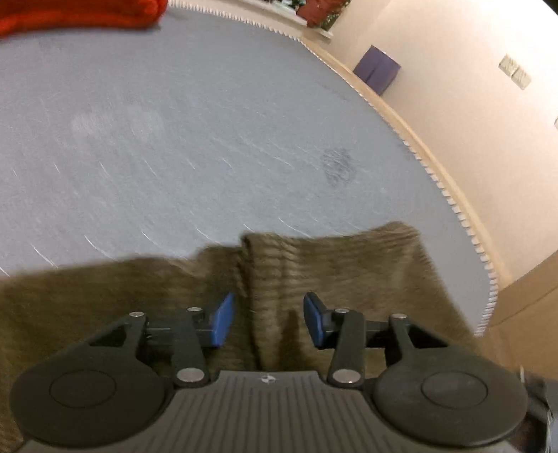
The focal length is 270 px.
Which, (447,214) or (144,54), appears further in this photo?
(447,214)

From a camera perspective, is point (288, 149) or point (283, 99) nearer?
point (288, 149)

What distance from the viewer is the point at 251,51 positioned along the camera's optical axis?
57.3cm

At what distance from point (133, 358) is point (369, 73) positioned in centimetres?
154.0

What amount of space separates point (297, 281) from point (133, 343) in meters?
0.122

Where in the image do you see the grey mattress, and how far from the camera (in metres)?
(171, 139), 0.260 metres

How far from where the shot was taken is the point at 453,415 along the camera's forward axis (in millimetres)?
37

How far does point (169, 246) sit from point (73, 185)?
10.6 centimetres

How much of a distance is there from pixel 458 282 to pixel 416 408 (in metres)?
0.480

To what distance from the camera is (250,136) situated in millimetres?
331

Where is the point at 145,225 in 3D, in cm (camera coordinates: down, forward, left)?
(-0.2, 19.2, 10.6)

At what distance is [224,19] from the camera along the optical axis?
28.30 inches

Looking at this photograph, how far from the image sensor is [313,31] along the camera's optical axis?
1227 millimetres

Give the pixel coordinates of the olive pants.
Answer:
[349, 274]

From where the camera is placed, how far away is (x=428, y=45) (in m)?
1.062

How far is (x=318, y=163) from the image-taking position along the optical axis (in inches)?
14.59

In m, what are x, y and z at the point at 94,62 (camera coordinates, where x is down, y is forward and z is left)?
(-0.264, 0.278, 0.287)

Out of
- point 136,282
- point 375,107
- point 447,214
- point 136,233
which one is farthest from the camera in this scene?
point 375,107

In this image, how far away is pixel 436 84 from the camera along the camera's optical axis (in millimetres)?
1096
